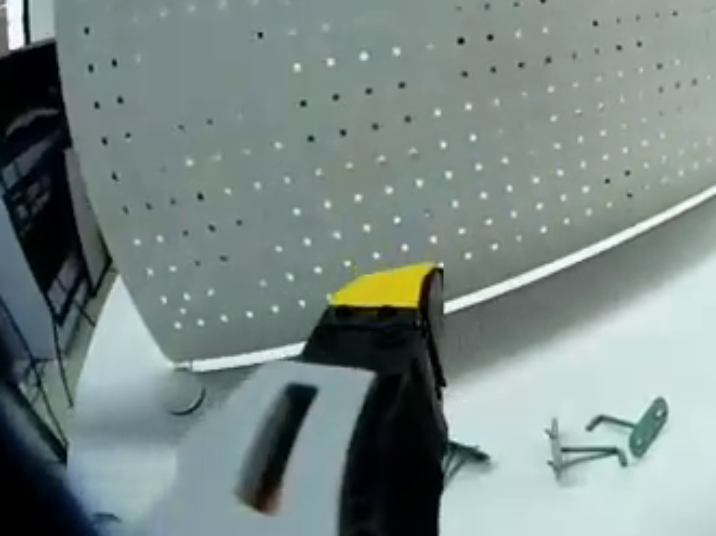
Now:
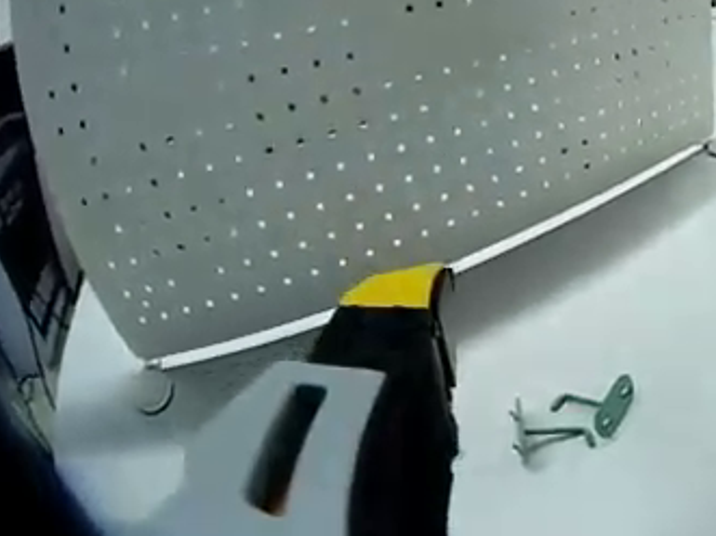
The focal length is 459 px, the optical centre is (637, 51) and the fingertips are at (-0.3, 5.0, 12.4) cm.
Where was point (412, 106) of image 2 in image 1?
[460, 136]
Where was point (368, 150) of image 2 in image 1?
[414, 176]
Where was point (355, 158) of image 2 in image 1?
[401, 184]
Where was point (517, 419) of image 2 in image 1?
[553, 437]
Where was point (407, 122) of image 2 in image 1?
[455, 150]
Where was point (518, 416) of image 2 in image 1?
[553, 434]
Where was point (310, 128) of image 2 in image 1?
[357, 154]
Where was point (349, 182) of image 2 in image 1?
[393, 207]
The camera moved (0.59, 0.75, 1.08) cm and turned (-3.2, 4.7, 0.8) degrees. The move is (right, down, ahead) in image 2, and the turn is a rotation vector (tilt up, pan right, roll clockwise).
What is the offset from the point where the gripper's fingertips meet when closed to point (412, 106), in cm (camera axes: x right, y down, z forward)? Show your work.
Same point in image 1: (460, 136)
Lens distortion: too large to triangulate
Depth by eye ≈ 31.7 cm
Right of the camera ≈ -17.1 cm
Down from the camera ≈ 4.2 cm
From the fingertips = (right, down, depth) - fingertips = (-17.1, 4.2, 31.7) - (-0.3, 5.0, 12.4) = (-16.8, -0.8, 19.3) cm
Between the fingers? no
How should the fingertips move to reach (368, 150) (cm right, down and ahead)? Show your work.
Same point in image 1: (414, 176)
Lens distortion: too large to triangulate
Depth by eye ≈ 29.3 cm
Right of the camera ≈ -20.0 cm
Down from the camera ≈ 7.3 cm
From the fingertips = (right, down, depth) - fingertips = (-20.0, 7.3, 29.3) - (-0.3, 5.0, 12.4) = (-19.7, 2.3, 16.9) cm
Between the fingers? no
